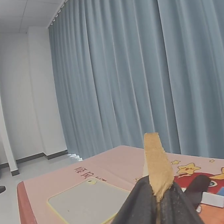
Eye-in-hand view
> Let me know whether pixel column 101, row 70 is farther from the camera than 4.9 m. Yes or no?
no
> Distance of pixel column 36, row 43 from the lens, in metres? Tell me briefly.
Looks like 3.63 m.
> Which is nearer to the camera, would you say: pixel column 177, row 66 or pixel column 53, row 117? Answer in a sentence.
That's pixel column 177, row 66.
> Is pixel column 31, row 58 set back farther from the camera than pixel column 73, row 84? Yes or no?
yes
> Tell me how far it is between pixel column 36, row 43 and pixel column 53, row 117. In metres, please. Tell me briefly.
Straight line: 1.67 m.
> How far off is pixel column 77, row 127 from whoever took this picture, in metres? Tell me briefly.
Roughly 3.01 m.
